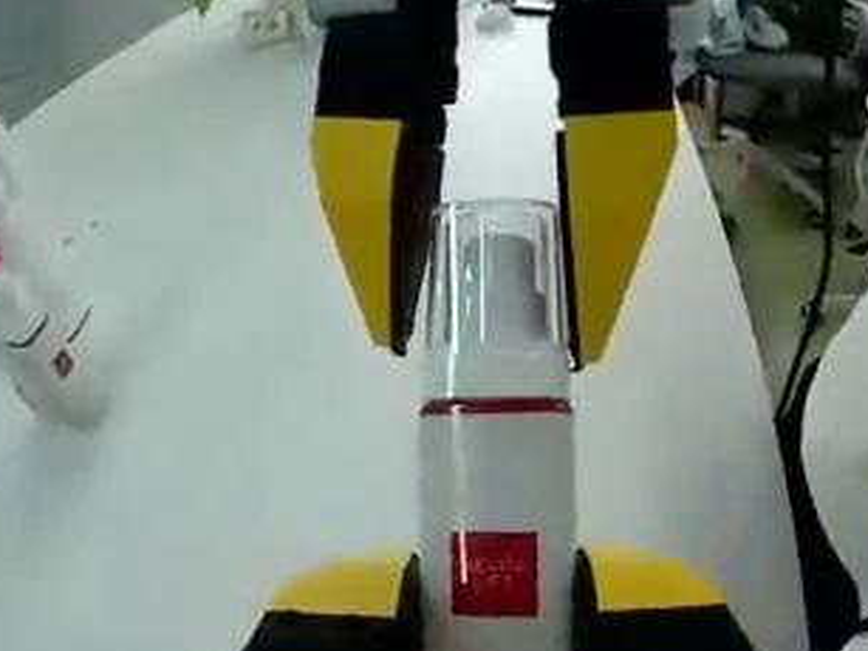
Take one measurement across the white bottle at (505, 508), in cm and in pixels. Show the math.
Actual size ≈ 2.7 cm
Endpoints: (419, 508), (575, 508)
Apparent size = 575 - 419 = 156 px
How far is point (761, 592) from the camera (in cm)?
22.4
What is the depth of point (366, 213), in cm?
11.4
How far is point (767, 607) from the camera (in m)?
0.219
